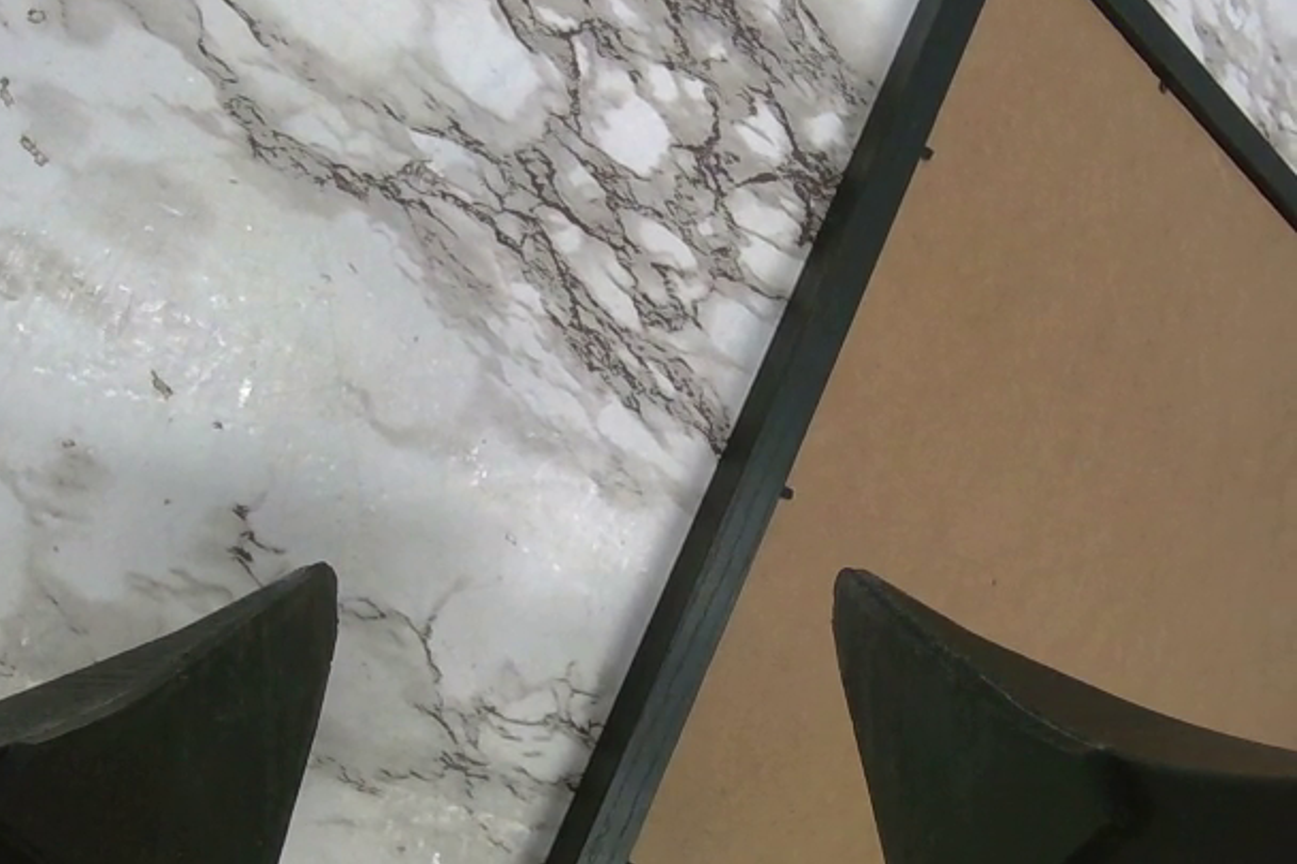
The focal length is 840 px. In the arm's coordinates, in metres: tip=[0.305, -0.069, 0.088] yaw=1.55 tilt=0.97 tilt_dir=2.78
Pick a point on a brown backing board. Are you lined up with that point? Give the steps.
Brown backing board: pixel (1052, 440)
Going straight down, the gripper lands at: (468, 559)
Error right in the picture ≈ 0.208 m
Error up in the picture ≈ 0.035 m
Picture right, in the arm's axes = (cos(yaw), sin(yaw)) = (cos(1.55), sin(1.55)) = (0.021, 1.000)
Picture up, in the arm's axes = (-sin(yaw), cos(yaw)) = (-1.000, 0.021)
Move = error right × picture right + error up × picture up = 0.208 × (0.021, 1.000) + 0.035 × (-1.000, 0.021) = (-0.031, 0.209) m
New position = tip + move = (0.305, -0.069) + (-0.031, 0.209) = (0.274, 0.140) m
Distance to move = √((-0.031)² + 0.209²) = 0.211 m
Lined up (within 0.02 m)? 0.211 ≥ 0.02, so no
